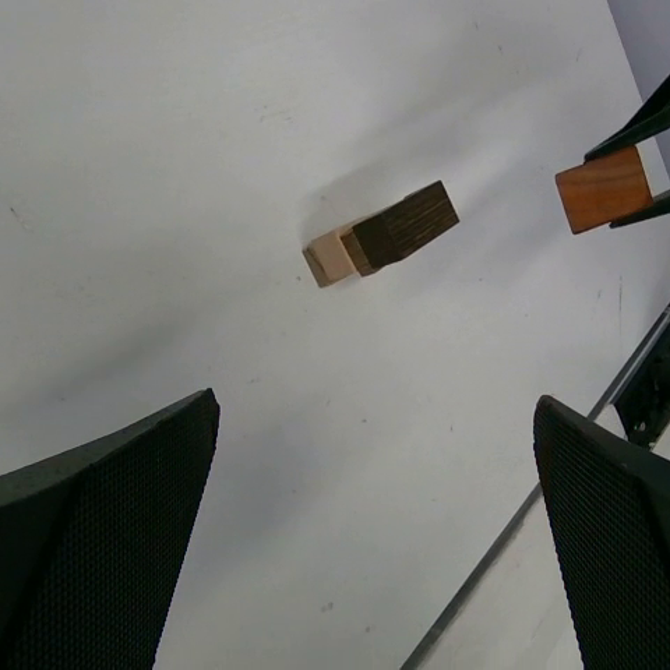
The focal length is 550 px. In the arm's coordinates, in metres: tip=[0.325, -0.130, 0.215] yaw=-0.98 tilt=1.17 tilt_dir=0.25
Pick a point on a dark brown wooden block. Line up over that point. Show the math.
Dark brown wooden block: at (602, 189)
Spot straight below the gripper: (165, 415)
Error right in the image ≈ 0.133 m
Error up in the image ≈ 0.103 m
Image right, in the arm's axes = (cos(yaw), sin(yaw)) = (cos(-0.98), sin(-0.98)) = (0.557, -0.830)
Image up, in the arm's axes = (-sin(yaw), cos(yaw)) = (0.830, 0.557)
Move = error right * image right + error up * image up = 0.133 * (0.557, -0.830) + 0.103 * (0.830, 0.557) = (0.160, -0.053) m
Goal = tip + move = (0.325, -0.130) + (0.160, -0.053) = (0.485, -0.183) m
Distance to move = sqrt(0.160^2 + (-0.053)^2) = 0.169 m
Lined up to begin with (within 0.02 m)? 0.169 >= 0.02, so no
